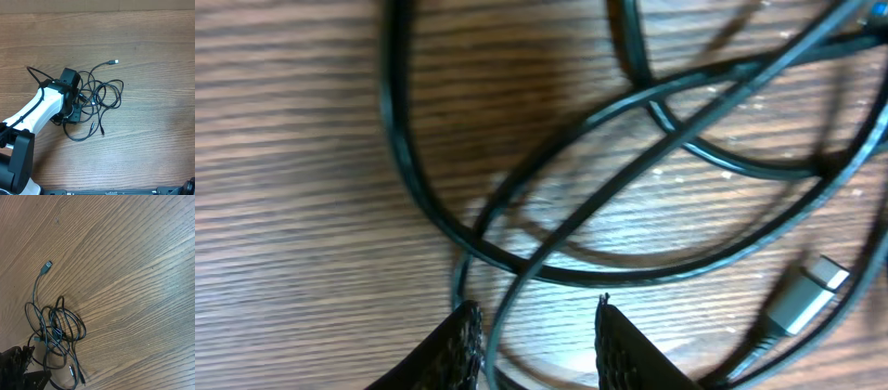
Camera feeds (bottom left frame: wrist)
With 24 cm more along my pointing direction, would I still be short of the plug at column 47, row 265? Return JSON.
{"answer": true}
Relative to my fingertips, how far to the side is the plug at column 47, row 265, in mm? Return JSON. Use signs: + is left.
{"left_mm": 170}
